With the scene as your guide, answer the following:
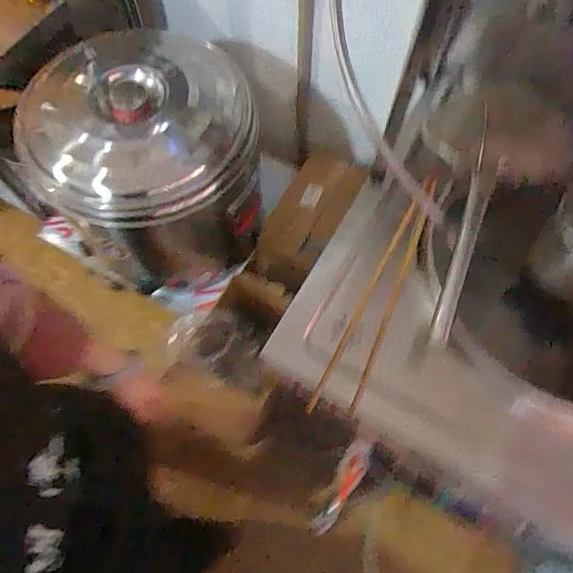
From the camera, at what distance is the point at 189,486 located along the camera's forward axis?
1.166 meters

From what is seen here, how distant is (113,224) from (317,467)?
82.1 cm

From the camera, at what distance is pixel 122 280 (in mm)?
1020

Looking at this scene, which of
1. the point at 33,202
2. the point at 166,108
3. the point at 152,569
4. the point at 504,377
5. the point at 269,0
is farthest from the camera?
the point at 152,569

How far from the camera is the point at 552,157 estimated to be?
696mm

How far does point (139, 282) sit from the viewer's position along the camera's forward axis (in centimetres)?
99.4

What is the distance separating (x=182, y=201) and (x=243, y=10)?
55.7cm

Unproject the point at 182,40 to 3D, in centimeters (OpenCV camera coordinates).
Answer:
(-19.3, -46.0, 82.6)

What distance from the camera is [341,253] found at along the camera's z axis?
27.01 inches

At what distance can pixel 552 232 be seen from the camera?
0.745 metres

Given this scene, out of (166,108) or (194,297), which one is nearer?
(166,108)

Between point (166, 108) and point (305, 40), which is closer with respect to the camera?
point (166, 108)

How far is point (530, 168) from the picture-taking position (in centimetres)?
70.6

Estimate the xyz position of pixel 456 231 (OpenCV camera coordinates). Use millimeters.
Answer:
(238, -77, 619)

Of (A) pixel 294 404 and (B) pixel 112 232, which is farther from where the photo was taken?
(A) pixel 294 404

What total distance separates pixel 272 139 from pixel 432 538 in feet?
3.936

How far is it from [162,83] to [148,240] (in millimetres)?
316

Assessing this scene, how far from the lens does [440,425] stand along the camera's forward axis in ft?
1.866

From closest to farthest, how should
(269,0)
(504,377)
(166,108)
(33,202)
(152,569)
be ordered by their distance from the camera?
1. (504,377)
2. (166,108)
3. (269,0)
4. (33,202)
5. (152,569)

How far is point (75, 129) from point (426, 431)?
74.9cm

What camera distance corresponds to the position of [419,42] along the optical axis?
2.316ft

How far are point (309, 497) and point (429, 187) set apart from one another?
34.38 inches

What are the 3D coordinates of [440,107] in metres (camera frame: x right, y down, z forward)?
(0.268, -0.313, 0.769)
